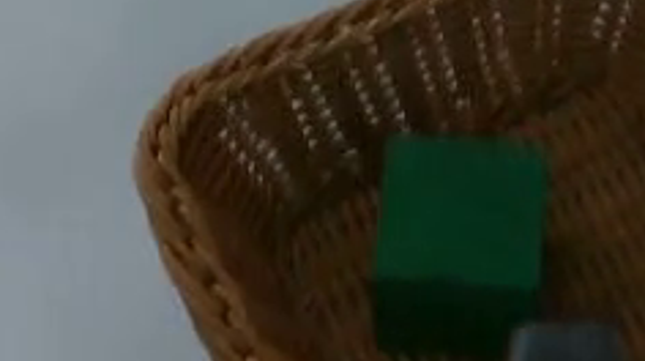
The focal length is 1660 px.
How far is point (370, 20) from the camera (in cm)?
52.8
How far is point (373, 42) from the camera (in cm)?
53.2
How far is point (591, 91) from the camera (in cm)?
57.2
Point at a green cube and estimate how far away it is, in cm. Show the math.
Location: (460, 201)
Endpoints: (451, 353), (465, 140)
Span in pixels = sqrt((465 - 451)**2 + (353 - 140)**2) = 213 px
True span ~ 6.6 cm
Depth = focal length * true span / span in pixels = 1660 * 6.6 / 213 = 51.4 cm
